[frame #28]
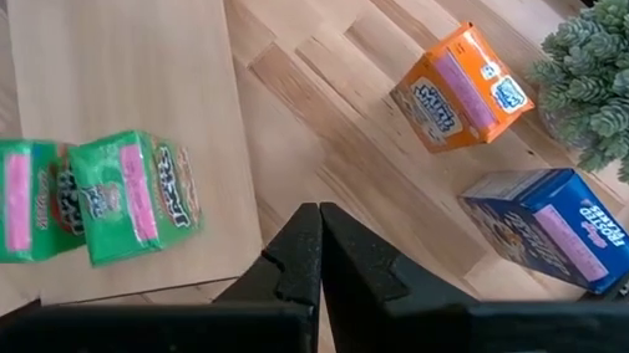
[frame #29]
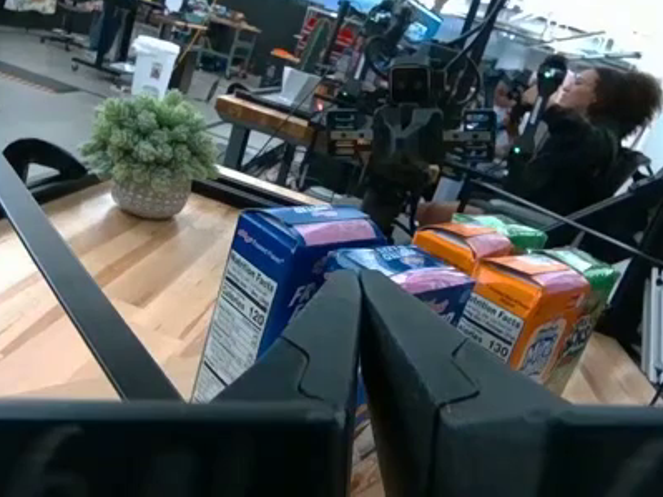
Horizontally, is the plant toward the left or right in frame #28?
right

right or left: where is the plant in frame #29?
left

